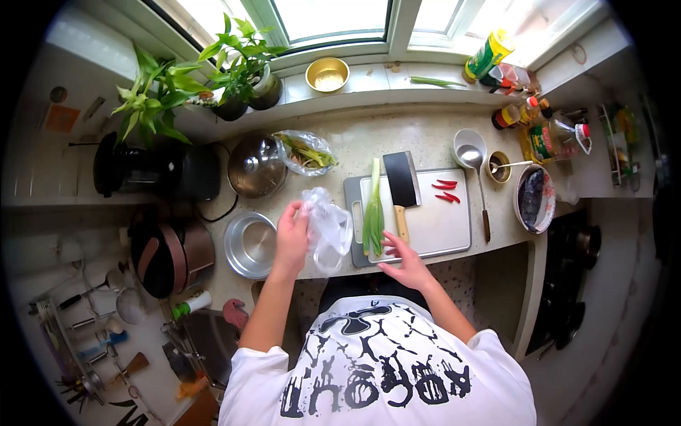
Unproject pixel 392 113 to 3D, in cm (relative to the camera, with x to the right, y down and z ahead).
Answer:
(19.6, -31.9, 67.1)

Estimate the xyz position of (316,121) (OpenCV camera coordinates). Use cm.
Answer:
(-5.9, -28.9, 68.8)

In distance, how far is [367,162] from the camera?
0.694 metres

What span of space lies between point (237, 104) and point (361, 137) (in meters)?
0.413

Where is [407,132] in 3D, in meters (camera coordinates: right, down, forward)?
(0.250, -0.258, 0.690)

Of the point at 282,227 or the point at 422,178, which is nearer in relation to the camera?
the point at 282,227

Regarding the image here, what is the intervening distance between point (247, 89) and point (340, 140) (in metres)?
0.364

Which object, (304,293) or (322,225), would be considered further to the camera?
(304,293)

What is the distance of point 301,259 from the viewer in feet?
1.302

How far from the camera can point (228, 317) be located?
742mm

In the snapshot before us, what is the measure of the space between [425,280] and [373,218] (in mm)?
269

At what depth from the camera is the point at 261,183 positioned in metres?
0.719

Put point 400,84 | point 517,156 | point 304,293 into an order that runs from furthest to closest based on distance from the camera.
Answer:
1. point 304,293
2. point 517,156
3. point 400,84

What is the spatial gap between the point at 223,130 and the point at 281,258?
498mm

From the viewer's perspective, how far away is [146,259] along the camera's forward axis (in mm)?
475

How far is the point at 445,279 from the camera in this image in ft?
4.703

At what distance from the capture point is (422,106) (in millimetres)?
639

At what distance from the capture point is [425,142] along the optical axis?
0.683 metres

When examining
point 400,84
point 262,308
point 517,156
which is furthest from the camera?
point 517,156

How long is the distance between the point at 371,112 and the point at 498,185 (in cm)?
54.2

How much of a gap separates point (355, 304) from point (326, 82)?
0.645 meters

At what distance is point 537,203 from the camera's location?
1.884 ft

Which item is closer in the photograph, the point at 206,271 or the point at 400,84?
the point at 400,84
